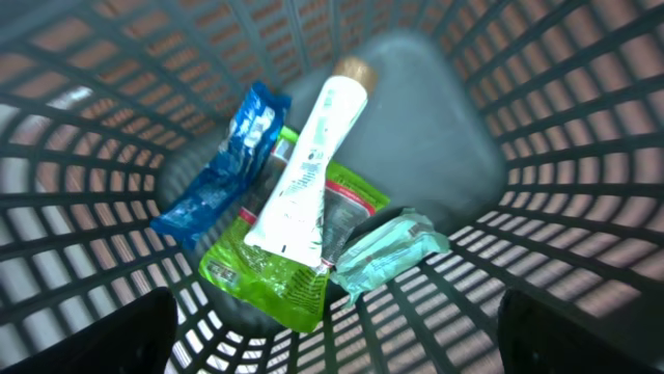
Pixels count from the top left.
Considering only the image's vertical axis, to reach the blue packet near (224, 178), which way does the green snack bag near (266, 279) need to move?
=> up
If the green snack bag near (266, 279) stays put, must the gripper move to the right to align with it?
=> no
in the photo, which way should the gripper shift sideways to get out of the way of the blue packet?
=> right
